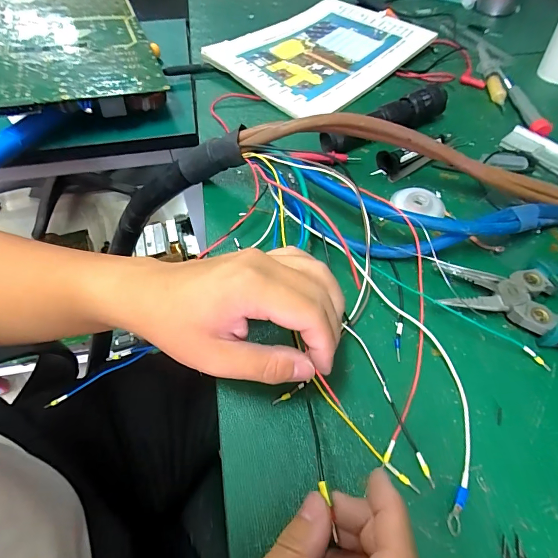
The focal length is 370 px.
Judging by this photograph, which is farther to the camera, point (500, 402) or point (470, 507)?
point (500, 402)

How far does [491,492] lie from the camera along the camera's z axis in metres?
0.232

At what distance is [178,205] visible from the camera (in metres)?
0.543

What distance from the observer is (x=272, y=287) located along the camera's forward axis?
0.671 feet

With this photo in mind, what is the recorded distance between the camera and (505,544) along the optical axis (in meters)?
0.216

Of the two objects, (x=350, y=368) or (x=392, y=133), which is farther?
(x=392, y=133)

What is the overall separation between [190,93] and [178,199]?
14.4 centimetres

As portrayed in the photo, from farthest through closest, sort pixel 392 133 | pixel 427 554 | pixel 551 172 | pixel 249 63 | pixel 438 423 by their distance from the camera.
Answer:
pixel 249 63
pixel 551 172
pixel 392 133
pixel 438 423
pixel 427 554

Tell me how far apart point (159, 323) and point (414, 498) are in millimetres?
191

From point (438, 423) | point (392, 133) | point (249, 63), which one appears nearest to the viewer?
point (438, 423)

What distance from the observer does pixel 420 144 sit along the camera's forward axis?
1.113ft

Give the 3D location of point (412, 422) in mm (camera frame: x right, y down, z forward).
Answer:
(92, 99, 252)

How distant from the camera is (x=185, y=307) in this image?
8.13 inches

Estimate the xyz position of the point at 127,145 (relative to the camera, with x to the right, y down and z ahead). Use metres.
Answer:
(-0.188, -0.166, 0.456)

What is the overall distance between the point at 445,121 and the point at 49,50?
50.8 cm

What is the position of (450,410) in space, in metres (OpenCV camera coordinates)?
(0.121, 0.093, 0.259)

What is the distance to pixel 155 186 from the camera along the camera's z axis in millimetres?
399

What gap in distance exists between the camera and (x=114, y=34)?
0.507 metres

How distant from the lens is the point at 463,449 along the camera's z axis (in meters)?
0.245

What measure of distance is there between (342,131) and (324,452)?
27.2cm

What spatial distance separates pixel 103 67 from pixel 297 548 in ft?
1.714

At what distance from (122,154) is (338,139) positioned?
0.271 metres
